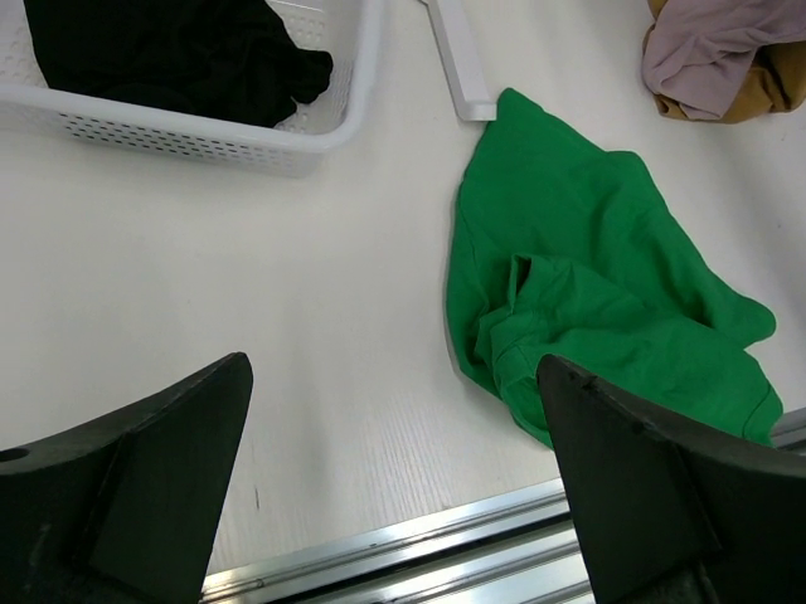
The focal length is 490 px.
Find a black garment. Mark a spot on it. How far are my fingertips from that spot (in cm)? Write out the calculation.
Where the fingertips would meet: at (398, 370), depth ≈ 14.9 cm
Black garment: at (222, 59), depth ≈ 38.7 cm
Forward = object depth − fingertip depth = 38.7 − 14.9 = 23.8 cm
Right of the fingertips ≈ -14.3 cm
Down from the fingertips ≈ -21.6 cm
Distance = √(forward² + right² + down²) = √(23.8² + (-14.3)² + (-21.6)²) = 35.2 cm
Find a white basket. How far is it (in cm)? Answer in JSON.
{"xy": [343, 28], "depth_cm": 43.6}
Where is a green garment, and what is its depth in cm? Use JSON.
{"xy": [574, 267], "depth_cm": 42.0}
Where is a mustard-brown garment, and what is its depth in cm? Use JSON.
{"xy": [773, 88], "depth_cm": 54.9}
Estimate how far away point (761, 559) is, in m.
0.063
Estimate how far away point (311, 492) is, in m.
0.359
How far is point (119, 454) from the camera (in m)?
0.081
